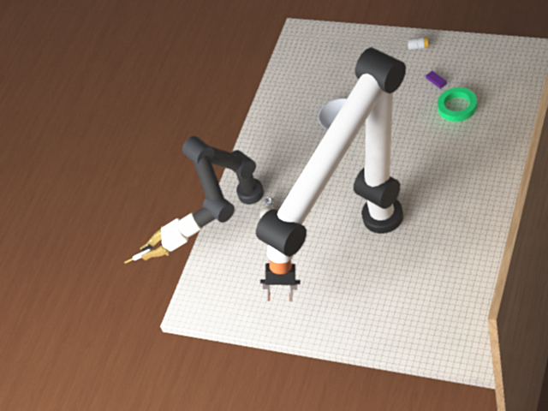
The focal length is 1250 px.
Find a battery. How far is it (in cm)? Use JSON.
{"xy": [418, 43], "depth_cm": 378.8}
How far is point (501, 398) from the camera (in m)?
3.102
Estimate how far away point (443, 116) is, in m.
3.620
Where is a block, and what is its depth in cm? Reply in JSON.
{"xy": [436, 80], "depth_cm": 370.1}
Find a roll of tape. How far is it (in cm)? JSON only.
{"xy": [461, 114], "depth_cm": 358.9}
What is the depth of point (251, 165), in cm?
346.2
